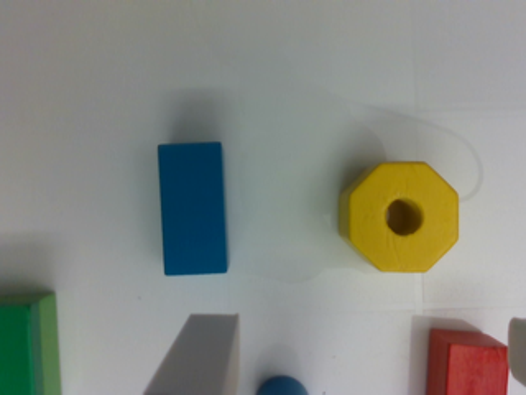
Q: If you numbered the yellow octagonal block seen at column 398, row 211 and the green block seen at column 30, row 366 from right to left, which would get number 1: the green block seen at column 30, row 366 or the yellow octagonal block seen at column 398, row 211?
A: The yellow octagonal block.
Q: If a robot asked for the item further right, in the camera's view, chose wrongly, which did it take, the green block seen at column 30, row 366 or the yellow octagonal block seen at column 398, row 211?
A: The green block.
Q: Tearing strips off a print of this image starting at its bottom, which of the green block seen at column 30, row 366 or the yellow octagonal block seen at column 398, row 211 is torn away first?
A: The green block.
